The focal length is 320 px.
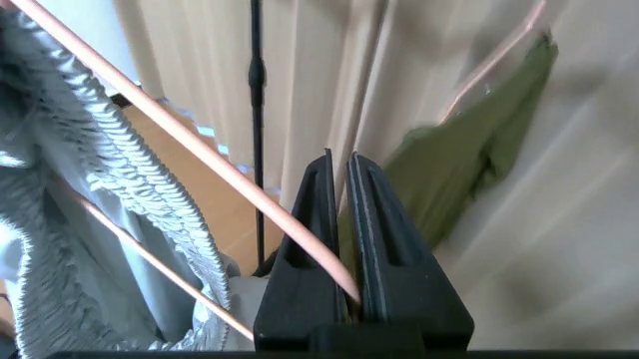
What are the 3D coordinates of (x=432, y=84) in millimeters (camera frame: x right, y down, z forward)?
(202, -170, 573)

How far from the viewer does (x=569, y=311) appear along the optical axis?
2.383 feet

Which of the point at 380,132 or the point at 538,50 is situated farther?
the point at 380,132

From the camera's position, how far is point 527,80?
1.446 ft

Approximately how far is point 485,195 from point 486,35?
1.090ft

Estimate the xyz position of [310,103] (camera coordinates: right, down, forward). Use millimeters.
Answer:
(-20, -183, 768)

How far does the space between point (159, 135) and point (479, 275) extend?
4.812ft

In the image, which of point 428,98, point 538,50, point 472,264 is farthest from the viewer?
point 472,264

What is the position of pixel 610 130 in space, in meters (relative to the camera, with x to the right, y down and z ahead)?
(0.414, -0.072, 0.456)

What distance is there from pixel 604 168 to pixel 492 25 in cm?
28.3

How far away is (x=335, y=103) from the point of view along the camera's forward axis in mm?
739

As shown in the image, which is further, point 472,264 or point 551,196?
point 472,264

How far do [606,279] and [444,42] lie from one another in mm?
555

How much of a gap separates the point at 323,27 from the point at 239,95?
0.514 m

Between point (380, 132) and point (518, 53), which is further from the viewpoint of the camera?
point (380, 132)

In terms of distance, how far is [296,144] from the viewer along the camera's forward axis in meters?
0.911

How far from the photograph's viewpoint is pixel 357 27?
580 millimetres

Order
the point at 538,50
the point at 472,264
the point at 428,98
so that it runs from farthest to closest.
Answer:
the point at 472,264 → the point at 428,98 → the point at 538,50

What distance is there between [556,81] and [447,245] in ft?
1.637

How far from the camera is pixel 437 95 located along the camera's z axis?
58.1 centimetres

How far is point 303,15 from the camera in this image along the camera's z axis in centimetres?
62.0

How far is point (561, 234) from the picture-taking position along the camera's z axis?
2.029 ft

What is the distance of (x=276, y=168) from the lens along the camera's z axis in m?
1.083
